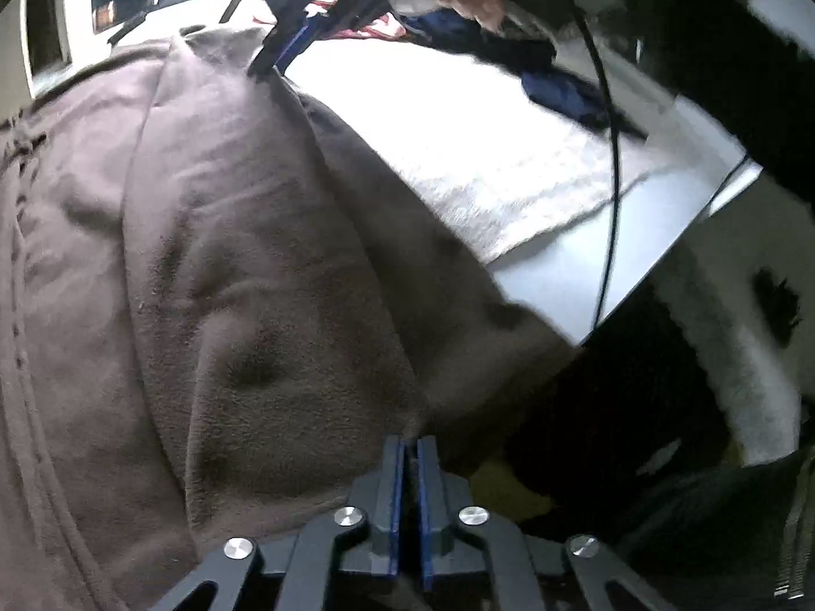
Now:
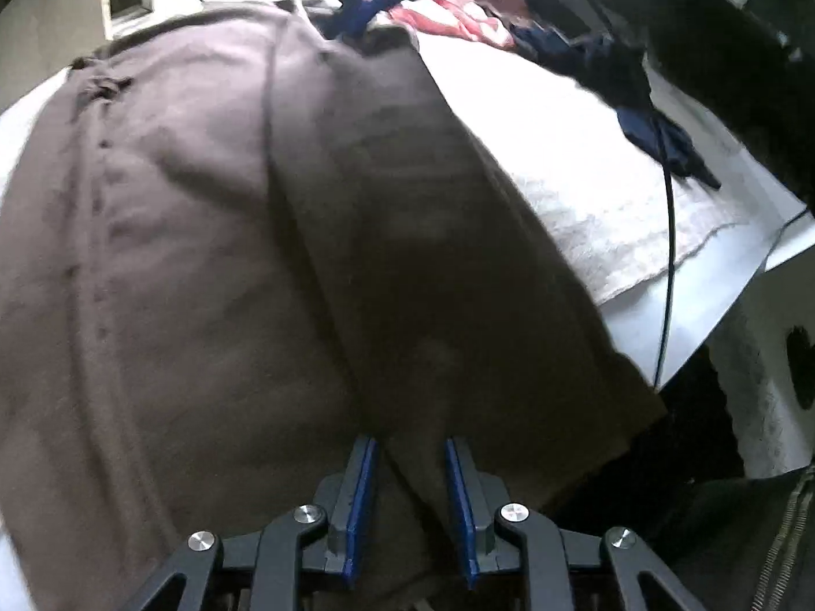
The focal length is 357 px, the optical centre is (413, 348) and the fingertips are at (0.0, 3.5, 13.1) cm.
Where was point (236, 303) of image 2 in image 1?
[114, 317]
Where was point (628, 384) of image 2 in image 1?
[527, 331]
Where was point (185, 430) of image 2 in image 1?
[84, 434]
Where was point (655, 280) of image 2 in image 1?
[565, 228]
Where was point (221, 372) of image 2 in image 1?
[105, 379]
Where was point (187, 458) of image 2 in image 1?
[84, 461]
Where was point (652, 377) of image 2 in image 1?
[566, 324]
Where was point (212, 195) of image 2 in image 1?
[102, 228]
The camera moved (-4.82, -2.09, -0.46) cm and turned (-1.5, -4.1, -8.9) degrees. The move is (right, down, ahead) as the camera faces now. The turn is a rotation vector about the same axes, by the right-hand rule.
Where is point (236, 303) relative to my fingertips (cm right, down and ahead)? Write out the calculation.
Same point in image 1: (114, 317)
Lens distortion: too large to triangulate
Estimated depth ≈ 14.6 cm
Right of the camera ≈ -8.0 cm
Down from the camera ≈ -2.1 cm
Offset = (right, down, depth) - fingertips = (-8.0, -2.1, 14.6) - (0.0, 3.5, 13.1) = (-8.0, -5.6, 1.5) cm
If I closed now, would that point be between the fingertips? no
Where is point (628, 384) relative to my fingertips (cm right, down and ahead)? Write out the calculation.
Same point in image 1: (527, 331)
Lens distortion: too large to triangulate
Estimated depth ≈ 15.6 cm
Right of the camera ≈ 10.9 cm
Down from the camera ≈ 1.8 cm
Offset = (right, down, depth) - fingertips = (10.9, 1.8, 15.6) - (0.0, 3.5, 13.1) = (10.9, -1.7, 2.5) cm
If I closed now, would that point be between the fingertips? no
